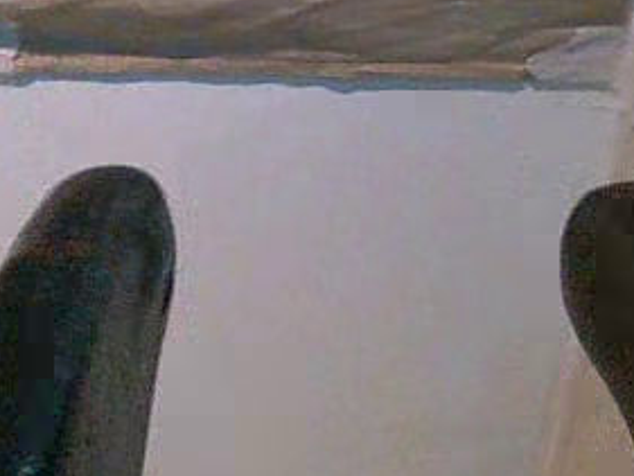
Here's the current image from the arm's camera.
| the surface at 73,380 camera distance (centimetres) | 7 |
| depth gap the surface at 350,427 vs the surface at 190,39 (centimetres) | 17 |
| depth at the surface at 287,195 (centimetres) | 44 |
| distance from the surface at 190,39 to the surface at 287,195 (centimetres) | 10 |
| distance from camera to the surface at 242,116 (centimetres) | 41 |
